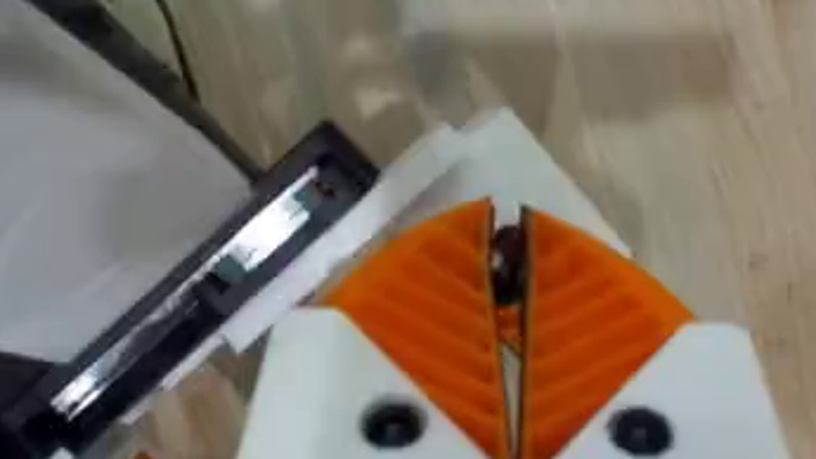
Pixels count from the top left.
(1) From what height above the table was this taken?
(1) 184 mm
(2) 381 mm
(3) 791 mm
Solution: (2) 381 mm
